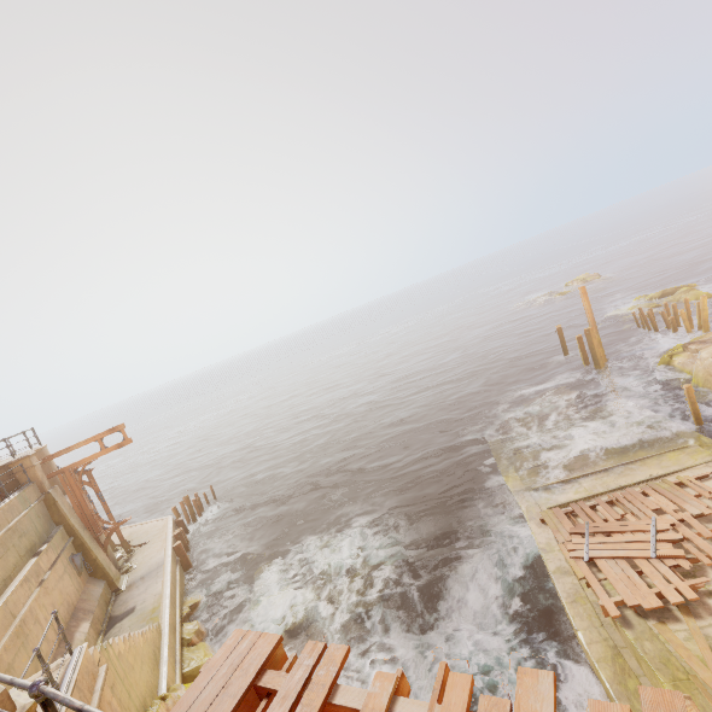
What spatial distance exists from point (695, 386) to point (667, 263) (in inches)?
1707

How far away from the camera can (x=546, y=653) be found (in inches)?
389

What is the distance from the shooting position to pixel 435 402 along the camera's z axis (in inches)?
1293

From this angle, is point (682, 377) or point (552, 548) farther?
point (682, 377)

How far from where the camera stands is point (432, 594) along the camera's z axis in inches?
514

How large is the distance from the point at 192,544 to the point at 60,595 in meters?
10.4

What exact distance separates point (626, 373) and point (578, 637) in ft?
64.9

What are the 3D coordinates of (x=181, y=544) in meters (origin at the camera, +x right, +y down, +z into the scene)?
(-8.79, 9.56, 19.76)

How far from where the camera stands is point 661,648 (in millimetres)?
7231

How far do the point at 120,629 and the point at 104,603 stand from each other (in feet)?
7.00

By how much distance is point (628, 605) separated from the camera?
8.20 meters

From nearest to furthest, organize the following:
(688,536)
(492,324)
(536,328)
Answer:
1. (688,536)
2. (536,328)
3. (492,324)

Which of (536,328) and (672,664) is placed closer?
(672,664)

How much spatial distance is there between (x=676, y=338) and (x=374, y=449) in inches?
829

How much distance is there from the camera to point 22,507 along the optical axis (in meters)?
14.5

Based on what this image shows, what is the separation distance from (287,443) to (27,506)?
2439 cm

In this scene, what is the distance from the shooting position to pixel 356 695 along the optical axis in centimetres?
259

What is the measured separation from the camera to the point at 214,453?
153 feet

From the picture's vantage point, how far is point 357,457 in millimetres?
27750

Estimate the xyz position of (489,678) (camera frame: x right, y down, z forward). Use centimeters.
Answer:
(336, 814, 979)

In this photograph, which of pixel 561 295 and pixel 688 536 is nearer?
pixel 688 536

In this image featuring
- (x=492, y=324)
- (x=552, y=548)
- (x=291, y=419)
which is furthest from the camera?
(x=492, y=324)

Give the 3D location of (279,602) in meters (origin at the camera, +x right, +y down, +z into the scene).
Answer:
(-2.93, 9.48, 14.99)
